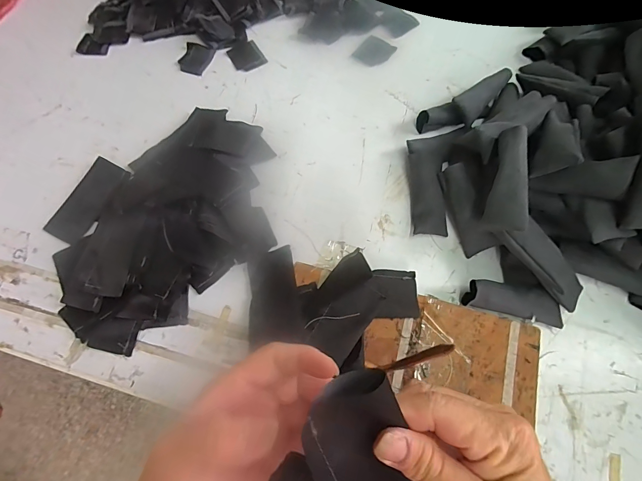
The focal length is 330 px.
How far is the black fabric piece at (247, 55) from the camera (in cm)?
52.0
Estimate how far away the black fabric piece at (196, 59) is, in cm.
51.9
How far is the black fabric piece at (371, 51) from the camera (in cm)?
51.3
